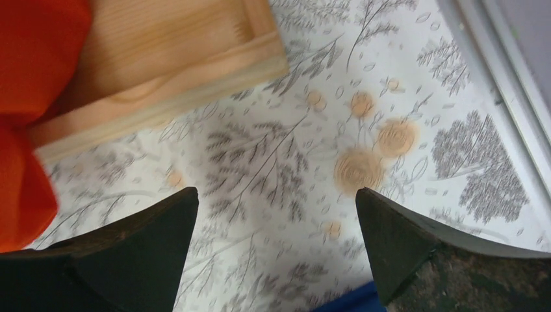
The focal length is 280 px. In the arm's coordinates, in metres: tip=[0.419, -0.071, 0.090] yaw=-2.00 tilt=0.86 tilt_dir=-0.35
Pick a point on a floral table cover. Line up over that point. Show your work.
Floral table cover: pixel (373, 120)
Spot straight below the gripper: (288, 178)
Offset right in the picture ~ 0.071 m
Offset up in the picture ~ 0.048 m
Picture right, in the arm's axes = (cos(yaw), sin(yaw)) = (cos(-2.00), sin(-2.00)) = (-0.416, -0.909)
Picture up, in the arm's axes = (-sin(yaw), cos(yaw)) = (0.909, -0.416)
Move = offset right * picture right + offset up * picture up = 0.071 * (-0.416, -0.909) + 0.048 * (0.909, -0.416) = (0.014, -0.085) m
Goal = tip + move = (0.419, -0.071) + (0.014, -0.085) = (0.433, -0.156) m
Distance to move = sqrt(0.014**2 + (-0.085)**2) = 0.086 m
Lined up before moving (within 0.02 m)? 0.086 >= 0.02, so no
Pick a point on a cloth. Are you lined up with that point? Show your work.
Cloth: pixel (45, 25)
Spot straight below the gripper: (288, 178)
Offset right in the picture ~ -0.155 m
Offset up in the picture ~ 0.107 m
Picture right, in the arm's axes = (cos(yaw), sin(yaw)) = (cos(-2.00), sin(-2.00)) = (-0.416, -0.909)
Picture up, in the arm's axes = (-sin(yaw), cos(yaw)) = (0.909, -0.416)
Move = offset right * picture right + offset up * picture up = -0.155 * (-0.416, -0.909) + 0.107 * (0.909, -0.416) = (0.162, 0.096) m
Goal = tip + move = (0.419, -0.071) + (0.162, 0.096) = (0.581, 0.025) m
Distance to move = sqrt(0.162**2 + 0.096**2) = 0.188 m
Lined up (within 0.02 m)? 0.188 >= 0.02, so no
